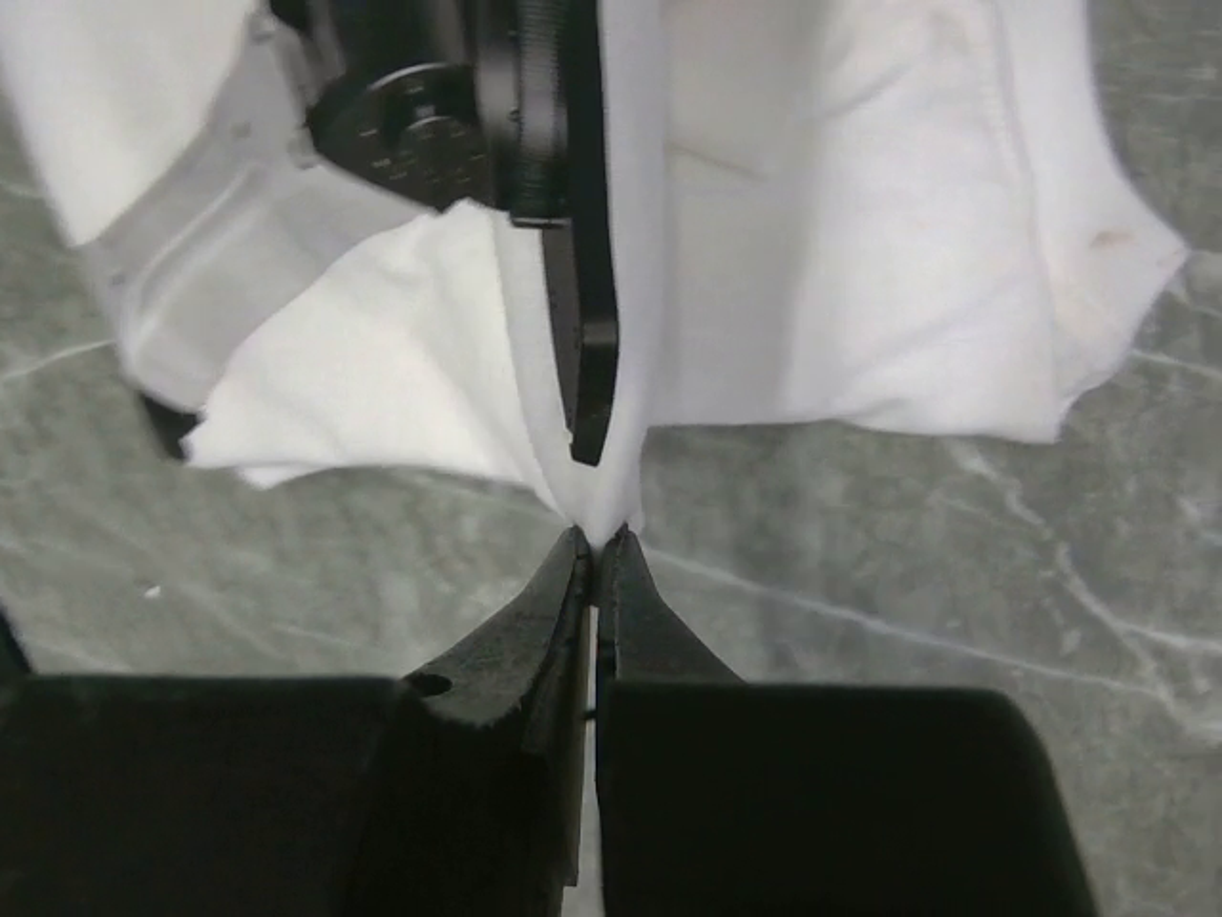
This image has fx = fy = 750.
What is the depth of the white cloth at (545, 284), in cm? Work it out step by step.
Physical size ~ 22.6 cm
Endpoints: (234, 354), (1114, 158)
Apparent size = sqrt((1114 - 234)**2 + (354 - 158)**2) = 902 px
Depth = focal length * physical size / apparent size = 750 * 22.6 / 902 = 18.8 cm
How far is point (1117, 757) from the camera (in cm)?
23.4
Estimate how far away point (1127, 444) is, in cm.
19.7
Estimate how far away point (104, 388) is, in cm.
24.5
